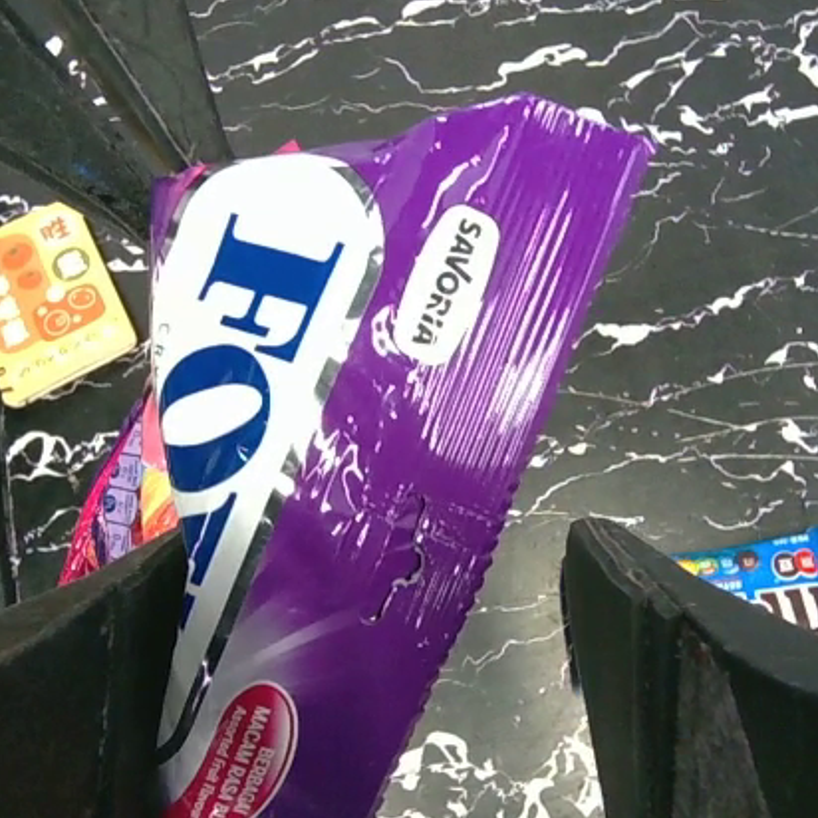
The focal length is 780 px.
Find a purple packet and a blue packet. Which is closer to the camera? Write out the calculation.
Purple packet: pixel (372, 302), depth: about 10.9 cm
Blue packet: pixel (791, 576), depth: about 36.7 cm
Compare the depths: 10.9 < 36.7
Closer to the camera: purple packet
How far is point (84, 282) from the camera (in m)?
0.436
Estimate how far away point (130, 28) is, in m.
0.114
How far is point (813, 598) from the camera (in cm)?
36.3
